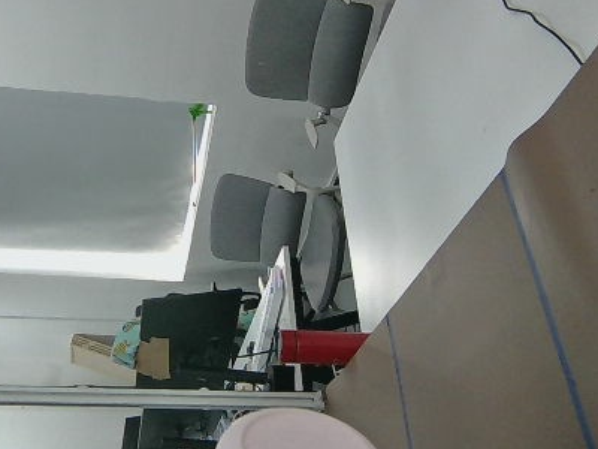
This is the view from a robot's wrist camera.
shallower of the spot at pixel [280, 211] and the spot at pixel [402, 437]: the spot at pixel [402, 437]
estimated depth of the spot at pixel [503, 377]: 32.2 inches
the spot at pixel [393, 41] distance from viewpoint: 58.1 inches
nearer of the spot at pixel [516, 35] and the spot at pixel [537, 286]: the spot at pixel [537, 286]
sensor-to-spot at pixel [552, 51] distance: 36.6 inches
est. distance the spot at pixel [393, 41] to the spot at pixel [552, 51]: 23.0 inches
